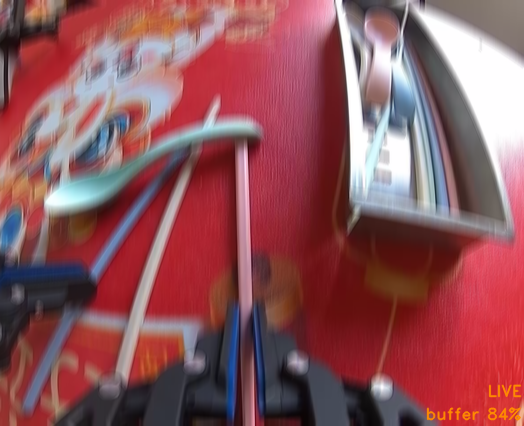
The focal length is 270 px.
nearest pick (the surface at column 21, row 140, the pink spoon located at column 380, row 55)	pink spoon located at column 380, row 55
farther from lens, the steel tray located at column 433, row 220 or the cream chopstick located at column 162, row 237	cream chopstick
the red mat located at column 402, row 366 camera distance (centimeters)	11.0
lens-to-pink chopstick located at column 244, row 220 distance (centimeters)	14.7
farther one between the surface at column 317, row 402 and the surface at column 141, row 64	surface at column 141, row 64
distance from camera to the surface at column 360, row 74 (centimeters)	18.3
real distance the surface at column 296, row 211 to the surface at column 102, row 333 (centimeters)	13.0
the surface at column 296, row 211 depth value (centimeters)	15.0
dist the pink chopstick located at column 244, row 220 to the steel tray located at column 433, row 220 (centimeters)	9.5
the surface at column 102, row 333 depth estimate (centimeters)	12.3
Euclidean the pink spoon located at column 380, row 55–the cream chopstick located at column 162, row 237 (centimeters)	20.7
